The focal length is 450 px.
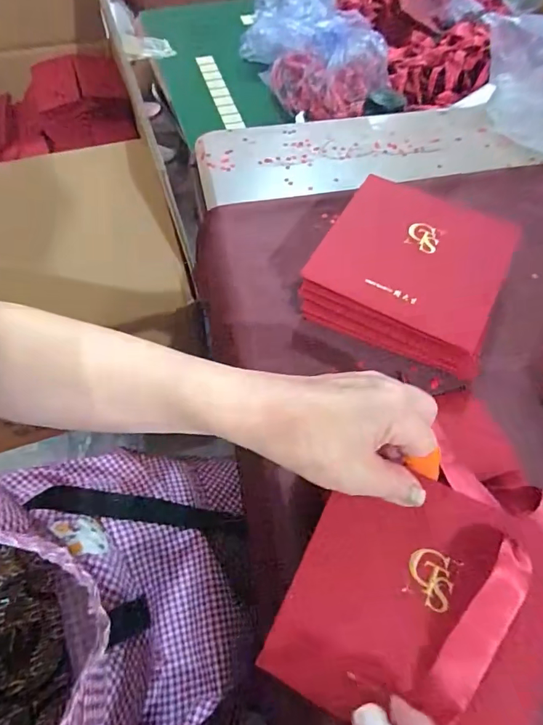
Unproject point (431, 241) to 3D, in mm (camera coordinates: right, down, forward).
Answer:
(131, -99, 366)

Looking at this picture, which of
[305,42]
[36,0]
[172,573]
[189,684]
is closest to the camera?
[189,684]

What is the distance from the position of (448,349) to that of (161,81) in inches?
41.56

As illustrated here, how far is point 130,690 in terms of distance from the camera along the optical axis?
0.355m

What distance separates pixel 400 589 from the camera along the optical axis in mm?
261

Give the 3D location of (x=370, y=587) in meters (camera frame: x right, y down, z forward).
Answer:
(0.059, 0.133, 0.265)

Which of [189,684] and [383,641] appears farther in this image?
[189,684]

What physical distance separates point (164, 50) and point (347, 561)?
0.699 meters

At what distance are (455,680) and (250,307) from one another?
0.925 feet

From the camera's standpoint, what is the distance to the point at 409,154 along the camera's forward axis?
494mm

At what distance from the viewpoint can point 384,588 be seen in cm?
26.3

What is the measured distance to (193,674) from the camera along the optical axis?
16.31 inches

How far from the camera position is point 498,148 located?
0.497 m

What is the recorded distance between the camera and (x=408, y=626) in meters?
0.253

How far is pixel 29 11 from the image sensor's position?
79.3 centimetres

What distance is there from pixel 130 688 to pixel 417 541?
265mm

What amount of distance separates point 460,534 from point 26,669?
0.266m

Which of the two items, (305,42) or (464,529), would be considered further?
(305,42)

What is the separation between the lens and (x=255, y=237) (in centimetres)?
41.6

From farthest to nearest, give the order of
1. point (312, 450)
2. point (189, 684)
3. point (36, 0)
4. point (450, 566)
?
point (36, 0) > point (189, 684) > point (450, 566) > point (312, 450)

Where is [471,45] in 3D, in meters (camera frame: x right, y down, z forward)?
(0.379, -0.599, 0.848)

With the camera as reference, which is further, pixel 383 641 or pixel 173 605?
pixel 173 605

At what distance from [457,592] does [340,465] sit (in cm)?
10.7
